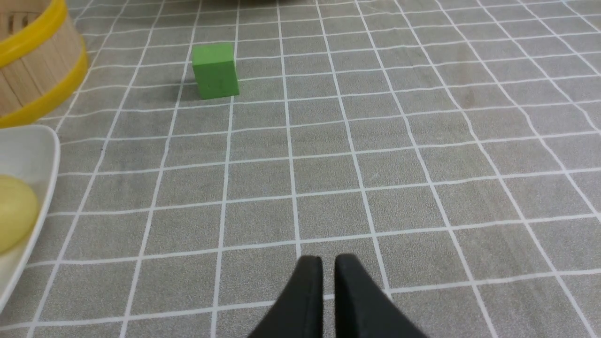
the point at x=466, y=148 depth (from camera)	33 cm.
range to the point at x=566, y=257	25 cm.
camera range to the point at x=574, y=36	46 cm.
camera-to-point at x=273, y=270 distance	25 cm.
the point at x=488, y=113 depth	36 cm.
